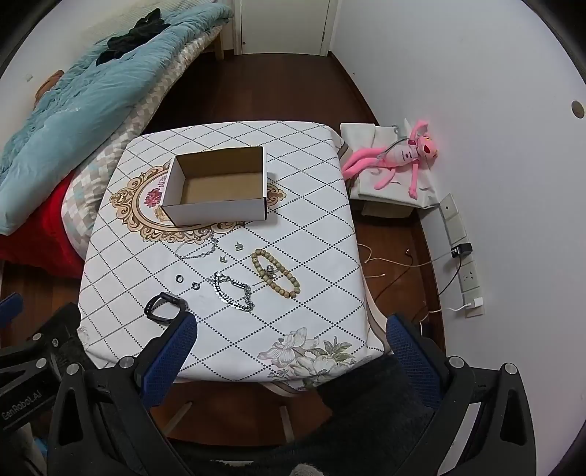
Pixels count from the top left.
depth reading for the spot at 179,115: 1117 mm.
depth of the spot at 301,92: 1283 mm.
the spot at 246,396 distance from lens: 631 mm.
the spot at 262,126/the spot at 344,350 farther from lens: The spot at 262,126.
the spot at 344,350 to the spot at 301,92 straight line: 1561 mm.
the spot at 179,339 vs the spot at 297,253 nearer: The spot at 179,339.
